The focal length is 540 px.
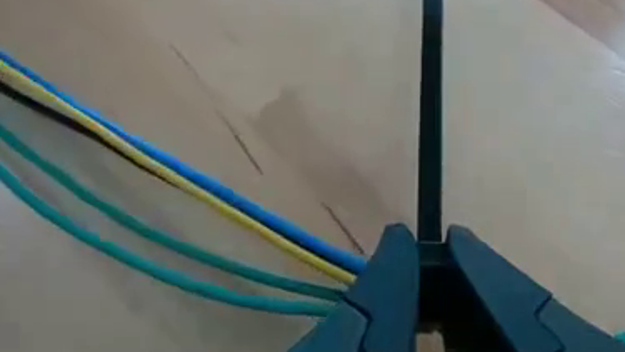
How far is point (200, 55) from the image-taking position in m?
0.154

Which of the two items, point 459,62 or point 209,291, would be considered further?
point 459,62

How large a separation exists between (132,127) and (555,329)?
0.116m

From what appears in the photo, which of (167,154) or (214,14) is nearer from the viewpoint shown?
(167,154)

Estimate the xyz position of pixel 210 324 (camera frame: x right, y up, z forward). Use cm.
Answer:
(-2.2, -3.2, 12.3)

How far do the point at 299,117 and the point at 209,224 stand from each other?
0.036m

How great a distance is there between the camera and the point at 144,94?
15.0 centimetres

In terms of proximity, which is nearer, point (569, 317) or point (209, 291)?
point (569, 317)

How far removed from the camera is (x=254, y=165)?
13.9cm

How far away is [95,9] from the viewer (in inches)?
6.45

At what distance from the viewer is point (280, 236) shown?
0.129 meters

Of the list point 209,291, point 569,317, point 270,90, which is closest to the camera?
point 569,317

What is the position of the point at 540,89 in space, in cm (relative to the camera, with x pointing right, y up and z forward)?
(6.3, 2.4, 14.3)

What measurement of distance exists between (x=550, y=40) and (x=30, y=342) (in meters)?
0.151

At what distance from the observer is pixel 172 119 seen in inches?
5.76

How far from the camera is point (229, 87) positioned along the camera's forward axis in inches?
5.88

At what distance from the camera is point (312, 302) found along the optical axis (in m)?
0.122

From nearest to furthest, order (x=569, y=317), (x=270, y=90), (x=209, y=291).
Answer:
(x=569, y=317) → (x=209, y=291) → (x=270, y=90)

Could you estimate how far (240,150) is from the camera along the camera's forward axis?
14.1 cm

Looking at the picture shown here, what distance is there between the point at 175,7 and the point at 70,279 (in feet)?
0.263

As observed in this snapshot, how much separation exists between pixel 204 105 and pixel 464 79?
0.070m

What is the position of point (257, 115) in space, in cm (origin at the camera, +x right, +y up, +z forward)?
(-1.4, 1.6, 14.5)
